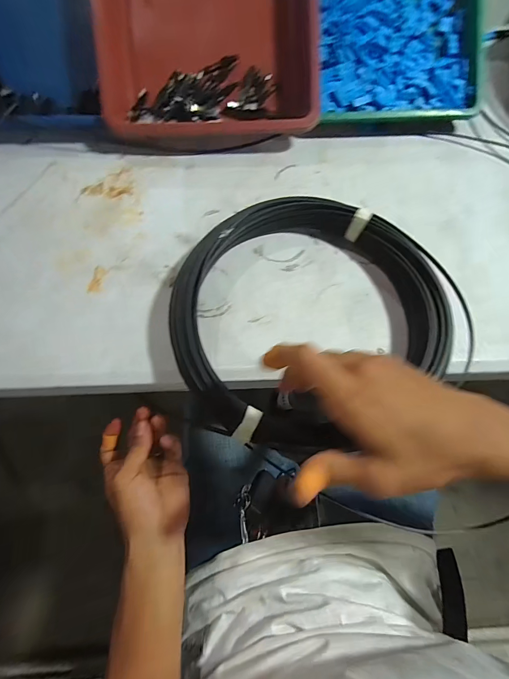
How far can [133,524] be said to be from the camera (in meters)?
0.289

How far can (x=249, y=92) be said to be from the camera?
16.83 inches

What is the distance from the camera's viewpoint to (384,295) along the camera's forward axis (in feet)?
1.204

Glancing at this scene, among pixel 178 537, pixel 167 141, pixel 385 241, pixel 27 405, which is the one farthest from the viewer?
pixel 27 405

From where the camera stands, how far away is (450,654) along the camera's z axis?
23.7 centimetres

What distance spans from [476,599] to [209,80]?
141.2cm

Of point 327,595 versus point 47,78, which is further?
point 47,78

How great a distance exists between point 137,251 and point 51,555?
101.9cm

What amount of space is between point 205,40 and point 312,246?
12.68 inches

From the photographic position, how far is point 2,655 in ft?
2.719

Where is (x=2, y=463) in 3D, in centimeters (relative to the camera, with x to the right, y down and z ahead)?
(-77.2, 37.9, 97.8)

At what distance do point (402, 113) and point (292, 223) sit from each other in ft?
0.760

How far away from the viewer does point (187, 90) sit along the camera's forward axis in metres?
0.421

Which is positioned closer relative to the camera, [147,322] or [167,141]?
[147,322]

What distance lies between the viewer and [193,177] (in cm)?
40.4

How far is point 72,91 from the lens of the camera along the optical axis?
427 millimetres

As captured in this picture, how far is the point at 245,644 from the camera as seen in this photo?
315 millimetres

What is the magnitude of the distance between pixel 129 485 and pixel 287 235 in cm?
31.9

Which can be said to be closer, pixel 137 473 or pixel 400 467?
pixel 400 467

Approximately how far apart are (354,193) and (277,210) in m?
0.129

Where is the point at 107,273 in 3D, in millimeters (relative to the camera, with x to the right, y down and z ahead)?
(-166, -75, 361)

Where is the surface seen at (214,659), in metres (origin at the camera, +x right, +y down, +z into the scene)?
(-0.040, 0.324, 0.323)

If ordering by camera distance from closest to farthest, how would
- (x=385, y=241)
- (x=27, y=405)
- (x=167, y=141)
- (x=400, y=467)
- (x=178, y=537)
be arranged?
1. (x=400, y=467)
2. (x=178, y=537)
3. (x=385, y=241)
4. (x=167, y=141)
5. (x=27, y=405)
